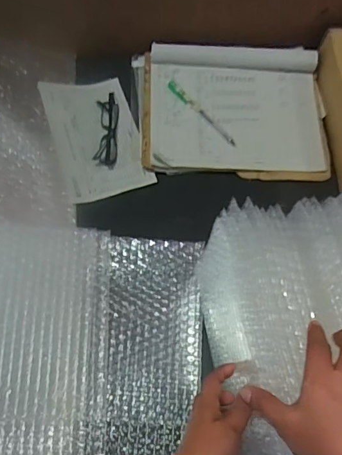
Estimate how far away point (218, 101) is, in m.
0.702
